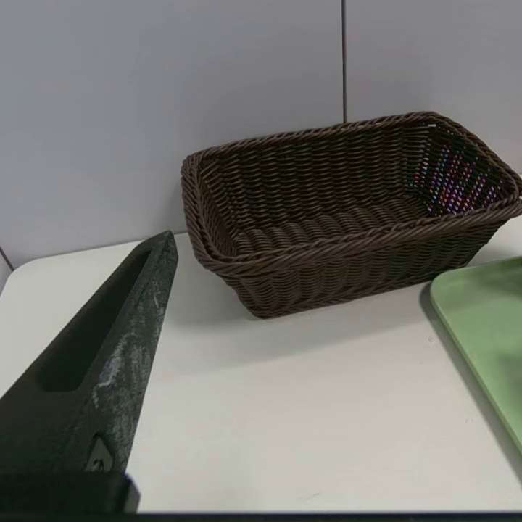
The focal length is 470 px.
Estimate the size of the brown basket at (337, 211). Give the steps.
Real span ≈ 29.1 cm
Edge pixels: (192, 243), (514, 173)
Span in the image = √((514 − 192)² + (243 − 173)²) = 330 px
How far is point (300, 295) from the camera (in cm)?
42.2
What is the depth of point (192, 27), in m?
0.422
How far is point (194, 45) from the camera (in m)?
0.432
